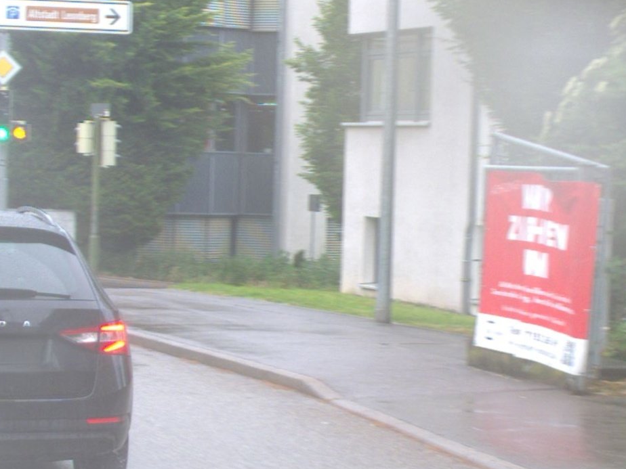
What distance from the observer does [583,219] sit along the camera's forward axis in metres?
18.5

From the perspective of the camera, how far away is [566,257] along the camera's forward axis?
61.8 ft

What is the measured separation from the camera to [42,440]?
10.6 meters

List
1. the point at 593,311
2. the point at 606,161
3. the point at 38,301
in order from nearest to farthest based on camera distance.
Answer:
the point at 38,301
the point at 593,311
the point at 606,161

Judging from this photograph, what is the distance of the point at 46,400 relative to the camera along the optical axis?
10.6 metres

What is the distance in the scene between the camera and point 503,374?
19.7m

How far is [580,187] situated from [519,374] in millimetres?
1840

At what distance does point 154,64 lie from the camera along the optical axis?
55.0 metres

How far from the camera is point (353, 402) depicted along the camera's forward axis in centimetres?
1789

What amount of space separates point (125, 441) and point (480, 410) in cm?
662

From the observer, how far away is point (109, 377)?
10707 mm

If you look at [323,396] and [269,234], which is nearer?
[323,396]

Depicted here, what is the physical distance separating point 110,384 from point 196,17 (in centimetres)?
4457

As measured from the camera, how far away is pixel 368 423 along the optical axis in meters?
16.6

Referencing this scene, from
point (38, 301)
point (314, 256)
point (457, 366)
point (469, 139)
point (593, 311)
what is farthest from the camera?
point (314, 256)

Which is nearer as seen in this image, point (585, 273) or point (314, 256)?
point (585, 273)

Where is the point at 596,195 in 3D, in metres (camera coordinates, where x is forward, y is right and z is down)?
(18.19, 2.21, -0.31)

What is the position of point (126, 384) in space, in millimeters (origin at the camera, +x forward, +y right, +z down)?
(10731, -864, 693)

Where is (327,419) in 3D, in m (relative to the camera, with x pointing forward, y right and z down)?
(16.78, 0.11, 1.33)

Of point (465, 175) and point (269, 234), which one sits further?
point (269, 234)

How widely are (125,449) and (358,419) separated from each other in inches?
243

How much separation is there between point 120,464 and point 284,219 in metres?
53.2

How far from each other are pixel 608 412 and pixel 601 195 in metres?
1.70
